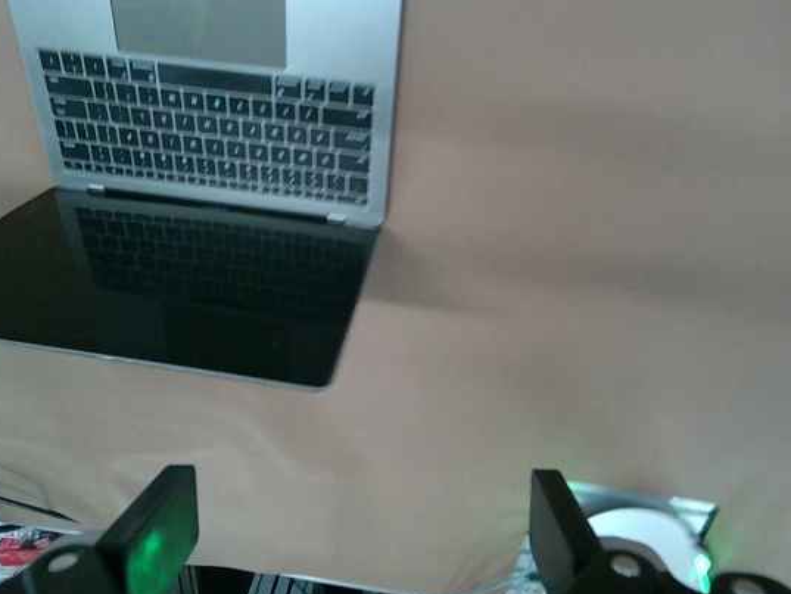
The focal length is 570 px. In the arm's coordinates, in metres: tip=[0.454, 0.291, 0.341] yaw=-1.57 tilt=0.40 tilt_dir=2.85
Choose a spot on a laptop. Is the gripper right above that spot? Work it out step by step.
Laptop: pixel (211, 71)
Spot straight below the gripper: (437, 146)
Error right in the picture ≈ -0.179 m
Error up in the picture ≈ 0.060 m
Picture right, in the arm's axes = (cos(yaw), sin(yaw)) = (cos(-1.57), sin(-1.57)) = (0.001, -1.000)
Picture up, in the arm's axes = (-sin(yaw), cos(yaw)) = (1.000, 0.001)
Move = error right × picture right + error up × picture up = -0.179 × (0.001, -1.000) + 0.060 × (1.000, 0.001) = (0.060, 0.179) m
Target = tip + move = (0.454, 0.291) + (0.060, 0.179) = (0.514, 0.470) m
Length of the move = √(0.060² + 0.179²) = 0.189 m
Lined up (within 0.02 m)? 0.189 ≥ 0.02, so no
